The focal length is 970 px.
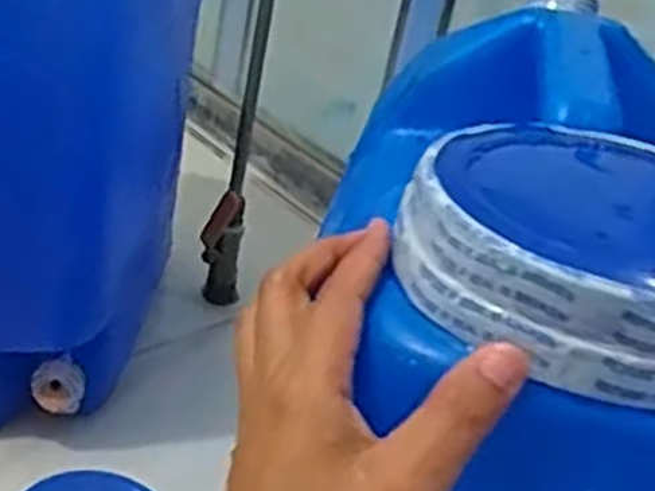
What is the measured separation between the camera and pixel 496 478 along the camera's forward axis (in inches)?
12.99

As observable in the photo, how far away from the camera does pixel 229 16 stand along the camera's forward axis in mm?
1123

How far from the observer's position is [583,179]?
0.358m

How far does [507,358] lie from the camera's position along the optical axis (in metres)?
0.309

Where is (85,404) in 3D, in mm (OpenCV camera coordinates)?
(-189, 124, 736)

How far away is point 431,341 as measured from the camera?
1.084 feet

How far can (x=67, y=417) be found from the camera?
74.6cm

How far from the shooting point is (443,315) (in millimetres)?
326

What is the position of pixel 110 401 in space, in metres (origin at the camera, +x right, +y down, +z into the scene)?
(-0.182, 0.130, 0.794)

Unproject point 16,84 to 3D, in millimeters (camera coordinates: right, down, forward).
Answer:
(-201, -105, 596)

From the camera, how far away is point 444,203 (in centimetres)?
32.7

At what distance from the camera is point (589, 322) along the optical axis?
0.303 m

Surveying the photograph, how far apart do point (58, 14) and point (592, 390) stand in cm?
39.7

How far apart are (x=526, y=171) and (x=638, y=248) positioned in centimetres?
4.8
